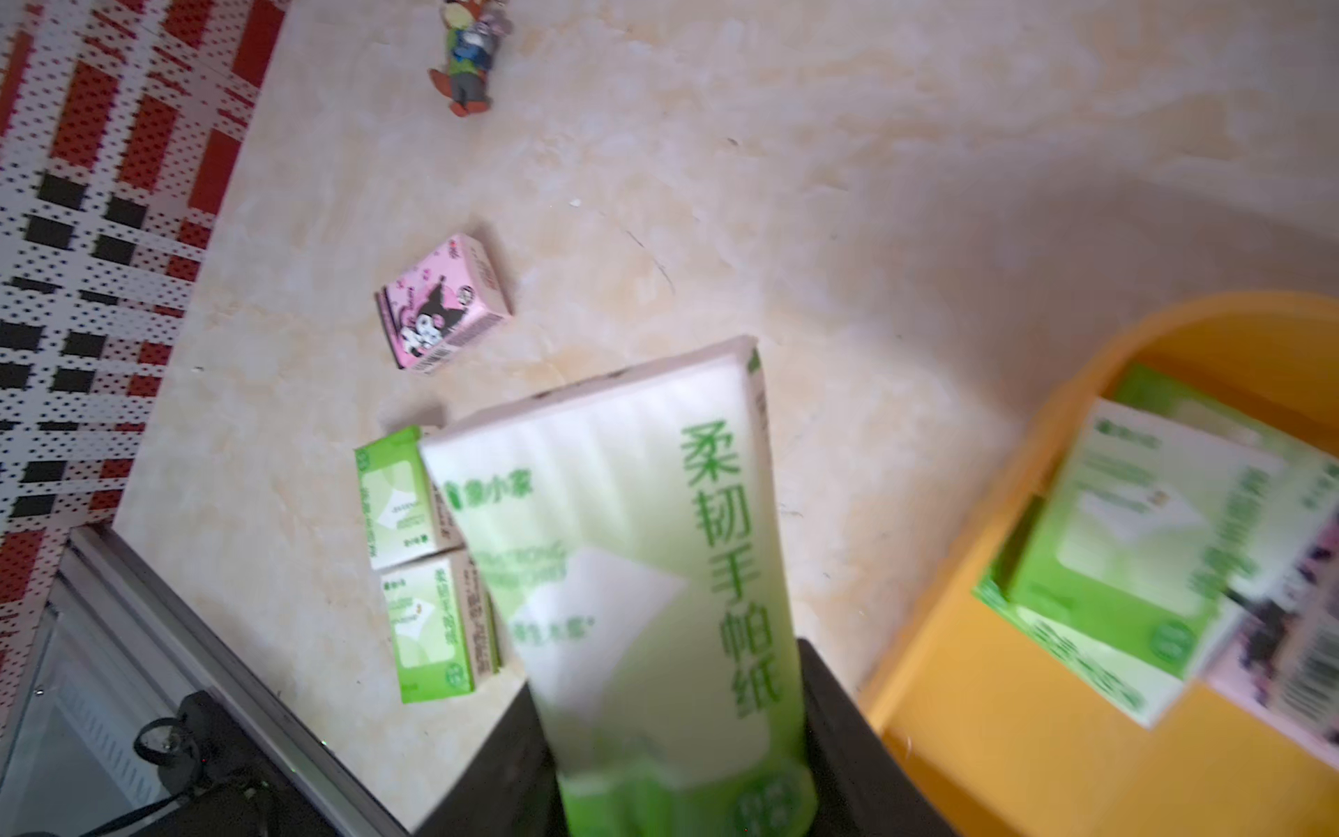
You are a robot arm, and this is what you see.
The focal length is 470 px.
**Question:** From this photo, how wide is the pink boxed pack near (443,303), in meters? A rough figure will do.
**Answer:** Roughly 0.08 meters.

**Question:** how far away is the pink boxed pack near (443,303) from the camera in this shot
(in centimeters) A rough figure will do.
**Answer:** Roughly 29 centimeters from the viewpoint.

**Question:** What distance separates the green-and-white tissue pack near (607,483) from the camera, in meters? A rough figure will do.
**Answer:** It's 0.06 meters away.

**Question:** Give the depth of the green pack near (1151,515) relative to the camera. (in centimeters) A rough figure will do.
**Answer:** 15 centimeters.

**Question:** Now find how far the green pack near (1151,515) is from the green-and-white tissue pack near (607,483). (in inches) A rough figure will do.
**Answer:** Straight line: 8 inches.

